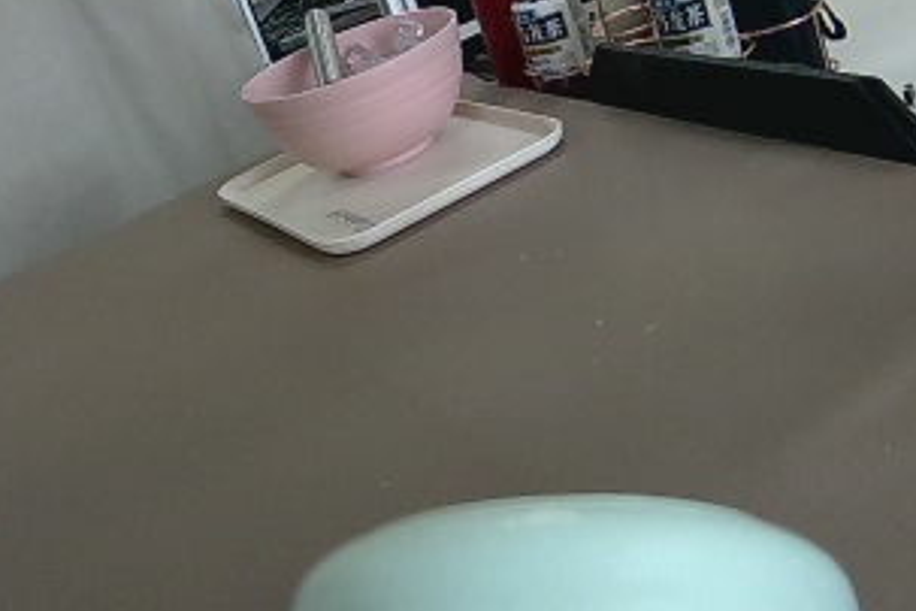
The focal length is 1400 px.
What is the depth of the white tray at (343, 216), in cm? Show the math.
Actual span ≈ 25.2 cm
Edges: (261, 220), (559, 131)
Span in pixels = √((559 − 261)² + (220 − 131)²) = 311 px
Distance = focal length × actual span / span in pixels = 1400 × 25.2 / 311 = 113.4 cm
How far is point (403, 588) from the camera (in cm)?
12.2
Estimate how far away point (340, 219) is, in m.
1.094
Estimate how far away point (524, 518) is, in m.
0.124
